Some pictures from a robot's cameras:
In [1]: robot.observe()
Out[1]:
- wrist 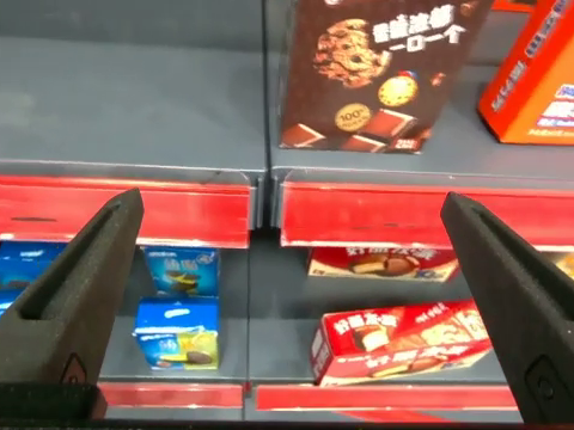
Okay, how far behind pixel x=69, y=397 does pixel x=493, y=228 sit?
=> 48 millimetres
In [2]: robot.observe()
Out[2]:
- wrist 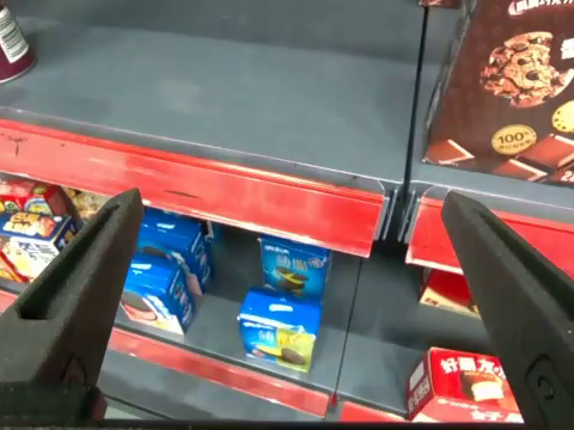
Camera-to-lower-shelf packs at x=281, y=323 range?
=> 493 millimetres
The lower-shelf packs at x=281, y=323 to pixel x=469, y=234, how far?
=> 409 millimetres
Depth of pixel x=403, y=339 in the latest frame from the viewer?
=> 620 millimetres
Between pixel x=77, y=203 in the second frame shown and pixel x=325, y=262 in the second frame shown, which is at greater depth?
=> pixel x=77, y=203 in the second frame shown
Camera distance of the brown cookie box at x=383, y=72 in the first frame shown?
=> 201 millimetres
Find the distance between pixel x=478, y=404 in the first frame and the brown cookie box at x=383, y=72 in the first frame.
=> 629 millimetres
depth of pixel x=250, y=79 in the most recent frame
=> 299 millimetres
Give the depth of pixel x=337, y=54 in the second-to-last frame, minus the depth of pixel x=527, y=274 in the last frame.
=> 101 millimetres
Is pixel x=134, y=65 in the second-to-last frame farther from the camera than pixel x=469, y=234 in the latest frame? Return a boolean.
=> true
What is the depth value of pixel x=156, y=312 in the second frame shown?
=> 586 millimetres
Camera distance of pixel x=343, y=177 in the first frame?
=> 235 millimetres
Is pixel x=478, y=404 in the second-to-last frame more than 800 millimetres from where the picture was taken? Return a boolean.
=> false
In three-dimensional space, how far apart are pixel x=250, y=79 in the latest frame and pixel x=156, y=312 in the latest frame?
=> 420 millimetres
